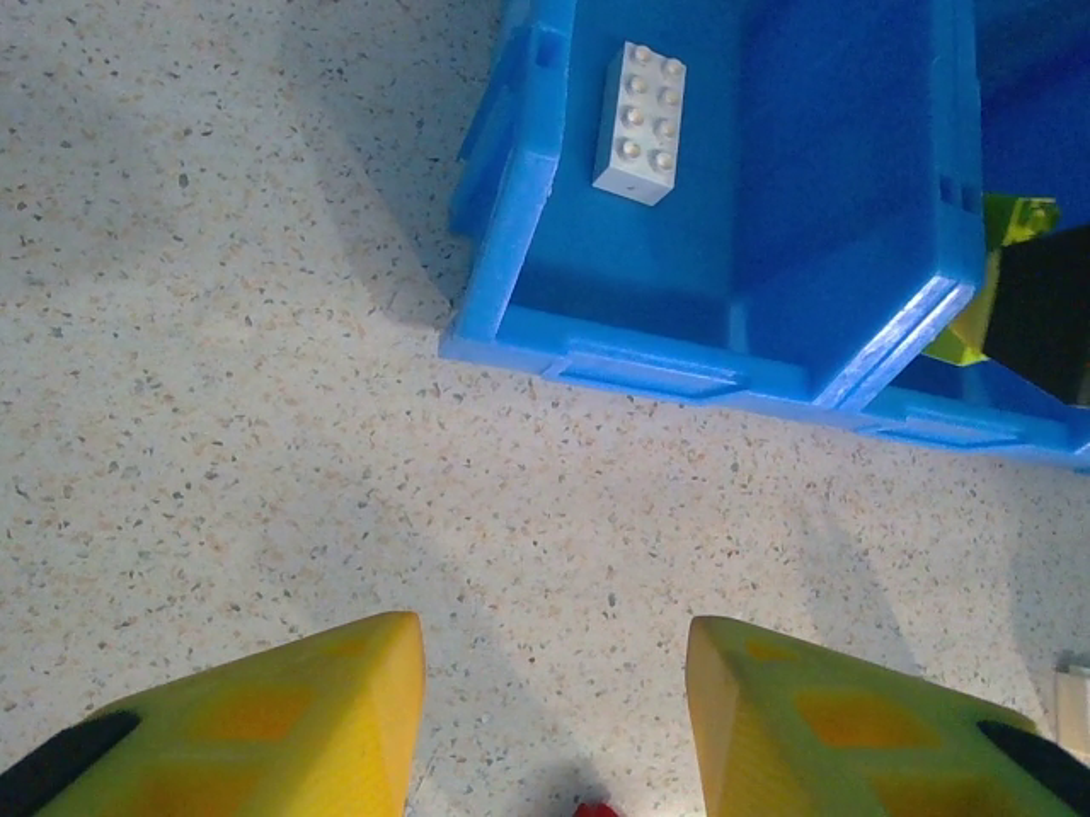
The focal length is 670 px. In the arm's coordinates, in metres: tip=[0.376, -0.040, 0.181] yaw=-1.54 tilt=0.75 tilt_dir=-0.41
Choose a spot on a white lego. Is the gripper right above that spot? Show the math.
White lego: pixel (644, 80)
Spot straight below the gripper: (389, 579)
Offset right in the picture: about 0.096 m
Offset up in the picture: about 0.214 m
Picture right, in the arm's axes = (cos(yaw), sin(yaw)) = (cos(-1.54), sin(-1.54)) = (0.031, -1.000)
Picture up, in the arm's axes = (-sin(yaw), cos(yaw)) = (1.000, 0.031)
Move = offset right * picture right + offset up * picture up = 0.096 * (0.031, -1.000) + 0.214 * (1.000, 0.031) = (0.217, -0.089) m
New position = tip + move = (0.376, -0.040) + (0.217, -0.089) = (0.593, -0.129) m
Length of the move = sqrt(0.217^2 + (-0.089)^2) = 0.235 m
Lined up (within 0.02 m)? 0.235 >= 0.02, so no
